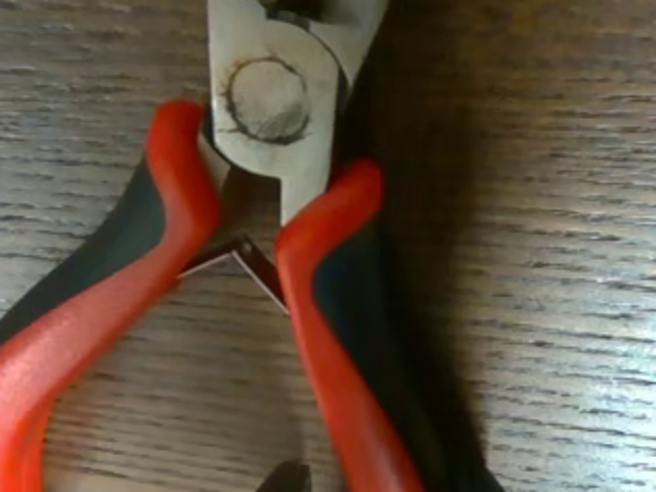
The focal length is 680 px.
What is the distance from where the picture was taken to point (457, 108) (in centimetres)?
6.9

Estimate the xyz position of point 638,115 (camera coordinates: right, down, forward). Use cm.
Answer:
(3.1, -1.3, 6.6)

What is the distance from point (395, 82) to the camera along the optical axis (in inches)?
2.71

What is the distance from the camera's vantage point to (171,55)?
7.3 cm

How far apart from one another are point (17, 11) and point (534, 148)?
2.25 inches

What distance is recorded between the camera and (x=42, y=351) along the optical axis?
0.263 feet

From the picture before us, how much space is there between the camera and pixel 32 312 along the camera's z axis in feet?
0.263

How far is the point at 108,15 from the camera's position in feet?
0.237

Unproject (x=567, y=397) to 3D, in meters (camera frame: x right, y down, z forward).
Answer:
(0.030, 0.019, 0.083)

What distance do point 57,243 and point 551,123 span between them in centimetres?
6.2

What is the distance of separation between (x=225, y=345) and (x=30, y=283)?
0.027 metres

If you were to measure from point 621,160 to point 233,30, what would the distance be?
0.134 ft

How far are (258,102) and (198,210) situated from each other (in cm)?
1.3

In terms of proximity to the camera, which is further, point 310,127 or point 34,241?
point 34,241

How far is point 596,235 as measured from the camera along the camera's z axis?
7.2 cm

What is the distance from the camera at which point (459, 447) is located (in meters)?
0.090

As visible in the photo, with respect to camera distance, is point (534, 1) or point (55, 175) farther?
point (55, 175)

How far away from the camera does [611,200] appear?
0.231 ft

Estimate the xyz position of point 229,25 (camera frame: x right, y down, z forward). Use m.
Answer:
(-0.009, -0.020, 0.061)

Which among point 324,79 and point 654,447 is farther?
point 654,447
